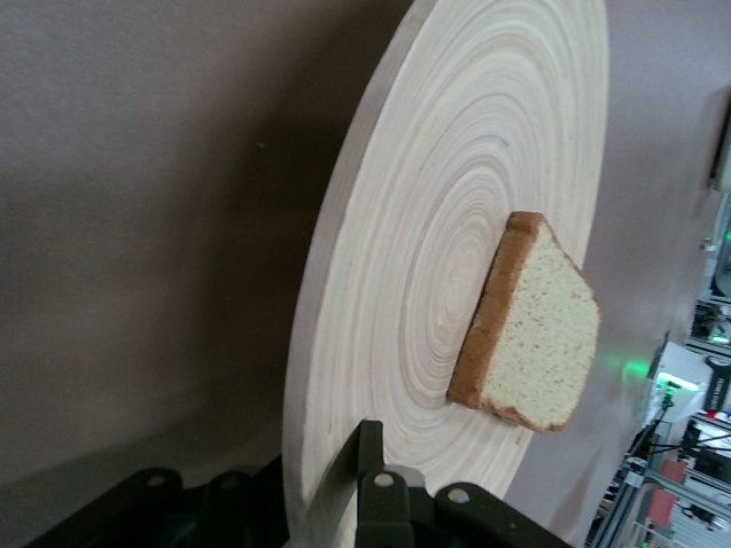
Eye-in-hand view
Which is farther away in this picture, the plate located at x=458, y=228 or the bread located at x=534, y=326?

The bread.

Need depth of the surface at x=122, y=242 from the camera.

About 12.0 centimeters.

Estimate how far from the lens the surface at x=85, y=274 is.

About 11.5 centimeters.

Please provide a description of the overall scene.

A black gripper at the edge of the view is positioned at the rim of a round, light-coloured piece with a ringed grain pattern, which carries a single piece of food. It is above a plain greyish-brown surface, and the view appears turned on its side. Assorted equipment, cables and a green light are visible in the background.

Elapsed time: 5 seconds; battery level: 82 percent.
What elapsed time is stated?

The stated elapsed time is 5 seconds.

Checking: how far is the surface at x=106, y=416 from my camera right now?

About 12.7 centimeters.

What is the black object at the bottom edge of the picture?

A robotic gripper

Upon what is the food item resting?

The slice of bread is resting on a round, pale wooden board.

